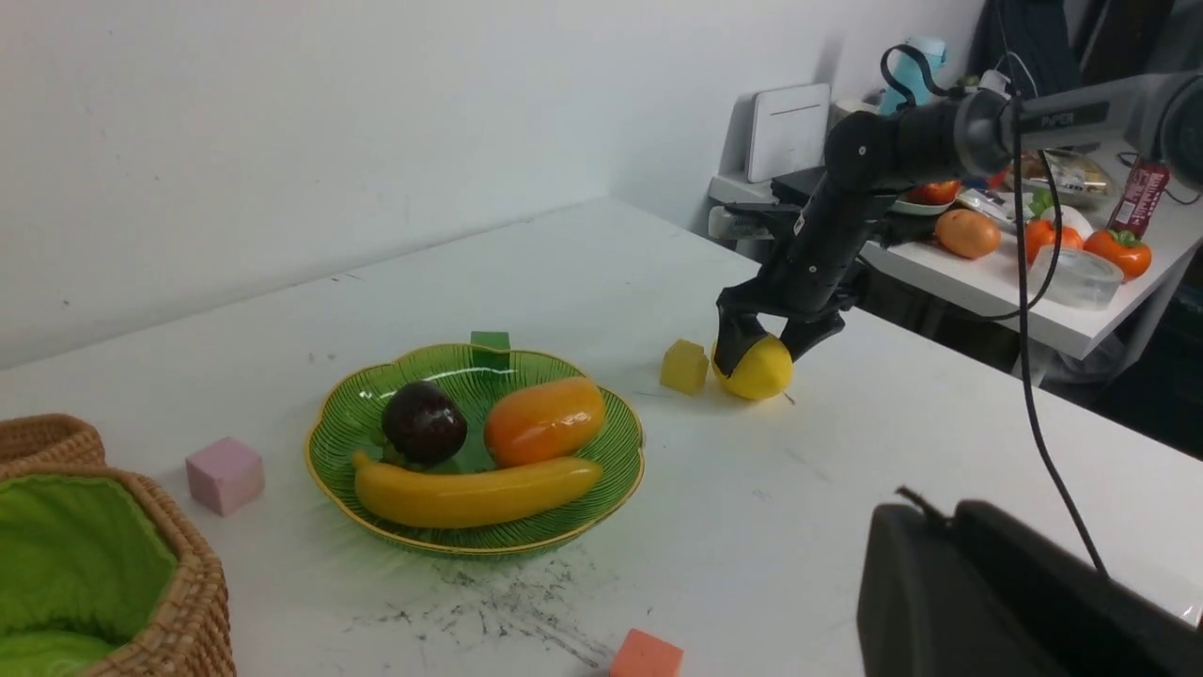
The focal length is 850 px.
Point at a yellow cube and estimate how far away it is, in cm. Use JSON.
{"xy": [682, 369], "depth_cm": 80.5}
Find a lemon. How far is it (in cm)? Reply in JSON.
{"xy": [762, 374], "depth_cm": 78.8}
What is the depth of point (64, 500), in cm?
44.3
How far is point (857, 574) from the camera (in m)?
0.64
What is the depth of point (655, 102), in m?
1.19
